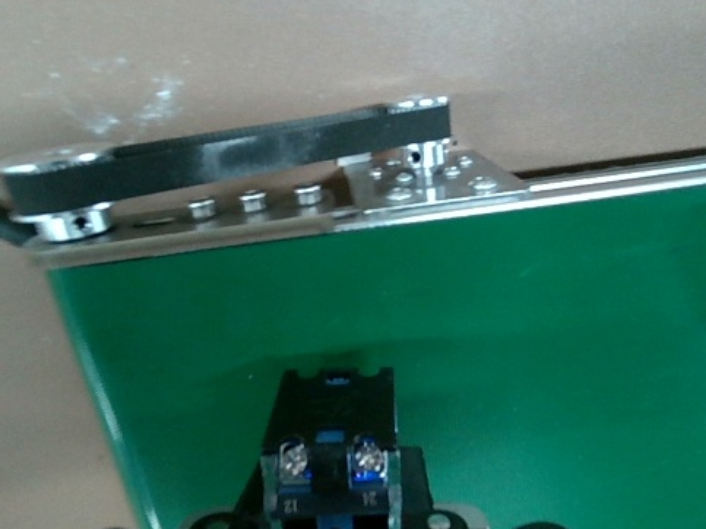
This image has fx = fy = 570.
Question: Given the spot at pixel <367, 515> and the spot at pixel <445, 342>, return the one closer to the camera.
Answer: the spot at pixel <367, 515>

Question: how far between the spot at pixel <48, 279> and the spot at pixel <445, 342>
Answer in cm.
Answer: about 11.2 centimetres

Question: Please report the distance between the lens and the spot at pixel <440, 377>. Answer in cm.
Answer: about 17.3 centimetres

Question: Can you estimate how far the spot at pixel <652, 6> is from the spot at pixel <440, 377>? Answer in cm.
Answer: about 15.8 centimetres

